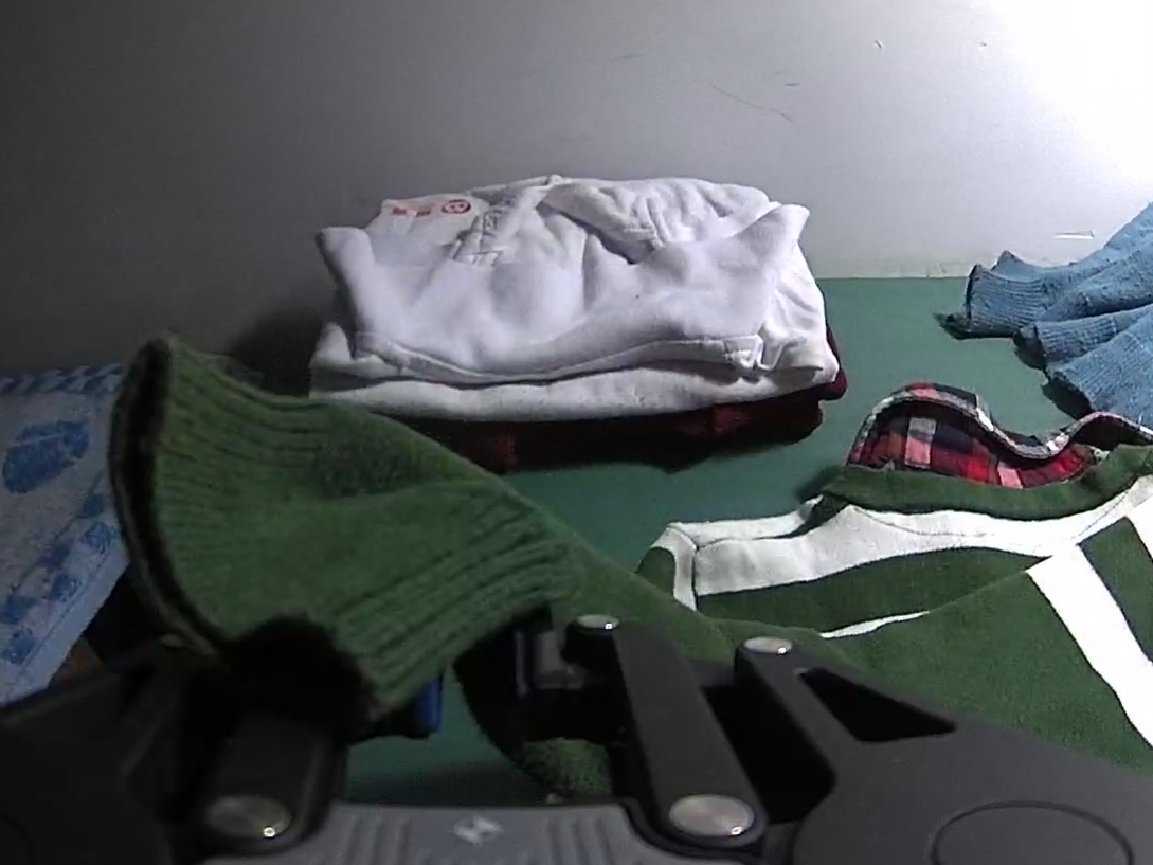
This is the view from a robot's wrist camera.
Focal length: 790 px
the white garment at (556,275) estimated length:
225 millimetres
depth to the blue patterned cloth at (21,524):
424 millimetres
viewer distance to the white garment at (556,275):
414 millimetres
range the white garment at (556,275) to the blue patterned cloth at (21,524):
356 millimetres
